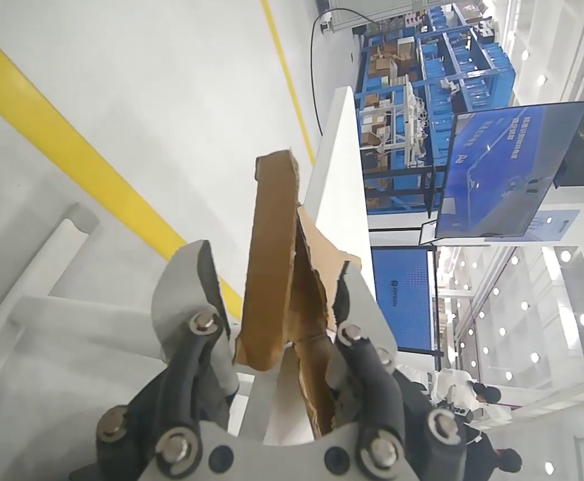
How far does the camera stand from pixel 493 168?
220.5 centimetres

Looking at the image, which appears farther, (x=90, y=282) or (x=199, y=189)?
(x=199, y=189)

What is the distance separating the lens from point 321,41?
8.679 feet

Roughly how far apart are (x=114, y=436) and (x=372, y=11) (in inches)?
132.11

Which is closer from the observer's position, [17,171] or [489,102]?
[17,171]

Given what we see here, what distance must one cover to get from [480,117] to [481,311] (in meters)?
5.287

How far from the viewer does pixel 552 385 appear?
400.6cm

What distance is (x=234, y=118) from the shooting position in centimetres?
125.4

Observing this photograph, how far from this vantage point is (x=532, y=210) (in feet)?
7.876

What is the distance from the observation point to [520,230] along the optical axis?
2606 mm

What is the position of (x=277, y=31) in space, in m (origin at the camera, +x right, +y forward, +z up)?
(-0.087, 1.710, 1.259)

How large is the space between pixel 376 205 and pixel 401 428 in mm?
3664

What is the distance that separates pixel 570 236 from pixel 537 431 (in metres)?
3.551

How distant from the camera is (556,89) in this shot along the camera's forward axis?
447.4 cm

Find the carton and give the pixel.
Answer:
(268, 237)

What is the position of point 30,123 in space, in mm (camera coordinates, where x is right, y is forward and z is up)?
(-549, 540, 250)

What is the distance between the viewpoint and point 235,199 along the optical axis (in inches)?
48.63

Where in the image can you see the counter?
[340, 180]

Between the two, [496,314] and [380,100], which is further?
[496,314]
